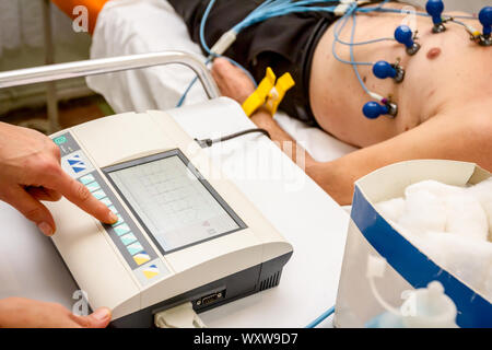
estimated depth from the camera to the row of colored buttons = 90cm
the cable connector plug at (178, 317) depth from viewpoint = 83cm
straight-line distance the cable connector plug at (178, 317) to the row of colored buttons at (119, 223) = 14cm
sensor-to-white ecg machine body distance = 90cm
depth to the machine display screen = 93cm
